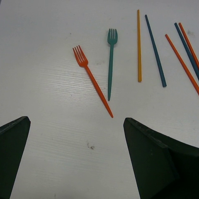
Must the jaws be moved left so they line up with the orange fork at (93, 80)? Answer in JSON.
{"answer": false}
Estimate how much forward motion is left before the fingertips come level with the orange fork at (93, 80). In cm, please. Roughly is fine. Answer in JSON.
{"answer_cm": 18}
